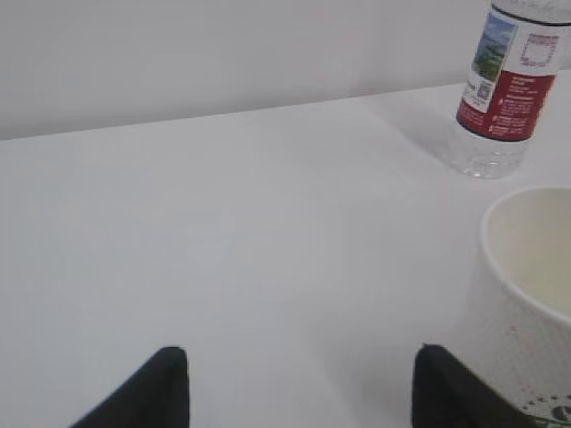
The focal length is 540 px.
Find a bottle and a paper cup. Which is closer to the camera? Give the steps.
Bottle: pixel (515, 66), depth: about 41.0 cm
Paper cup: pixel (547, 333), depth: about 17.5 cm
Compare the depths: 17.5 < 41.0
Closer to the camera: paper cup
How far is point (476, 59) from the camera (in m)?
0.44
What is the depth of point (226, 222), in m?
0.39
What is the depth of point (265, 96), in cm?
56.1
